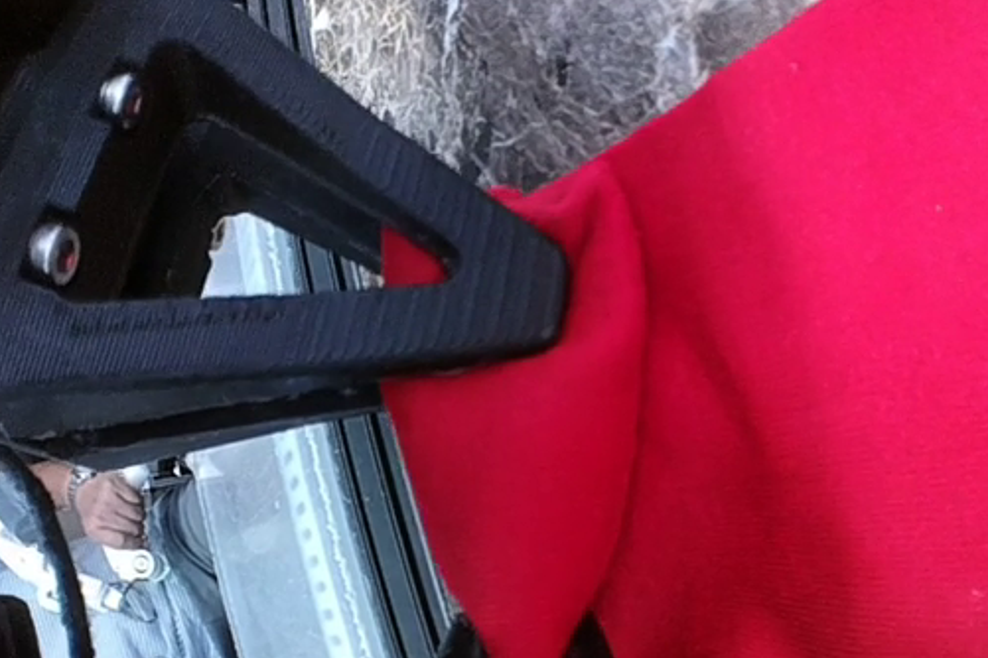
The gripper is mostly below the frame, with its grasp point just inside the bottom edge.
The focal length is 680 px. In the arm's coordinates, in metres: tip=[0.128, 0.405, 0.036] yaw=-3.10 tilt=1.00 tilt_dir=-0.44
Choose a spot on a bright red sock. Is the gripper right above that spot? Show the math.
Bright red sock: at (839, 436)
Where the gripper would land: (646, 600)
Error right in the image ≈ 0.026 m
Error up in the image ≈ 0.029 m
Image right, in the arm's axes = (cos(yaw), sin(yaw)) = (cos(-3.10), sin(-3.10)) = (-0.999, -0.042)
Image up, in the arm's axes = (-sin(yaw), cos(yaw)) = (0.042, -0.999)
Move = error right * image right + error up * image up = 0.026 * (-0.999, -0.042) + 0.029 * (0.042, -0.999) = (-0.025, -0.030) m
Goal = tip + move = (0.128, 0.405) + (-0.025, -0.030) = (0.103, 0.375) m
Distance to move = sqrt((-0.025)^2 + (-0.030)^2) = 0.039 m
Lined up (within 0.02 m)? 0.039 >= 0.02, so no
